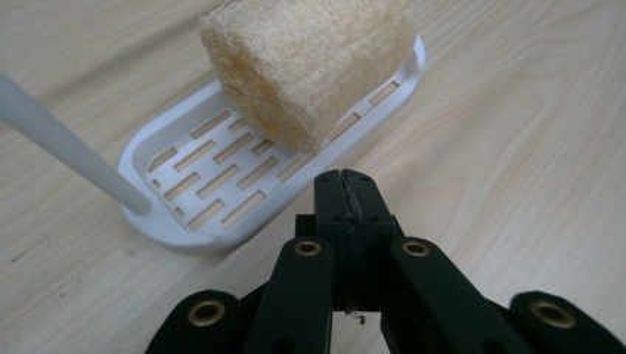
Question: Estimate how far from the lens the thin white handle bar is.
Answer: 3.2 inches.

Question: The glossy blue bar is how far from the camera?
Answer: Not in frame.

